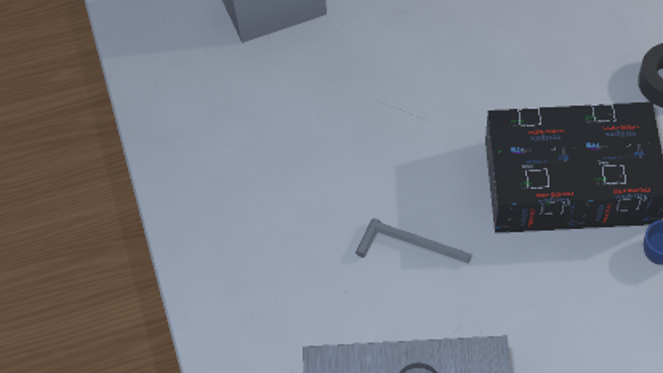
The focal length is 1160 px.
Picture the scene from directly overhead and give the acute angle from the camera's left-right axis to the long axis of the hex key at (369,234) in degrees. 24 deg
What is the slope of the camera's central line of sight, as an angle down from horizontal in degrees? 56 deg
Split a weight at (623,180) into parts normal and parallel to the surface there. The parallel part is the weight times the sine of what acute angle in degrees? 0 deg
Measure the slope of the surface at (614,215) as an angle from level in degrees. 90 deg
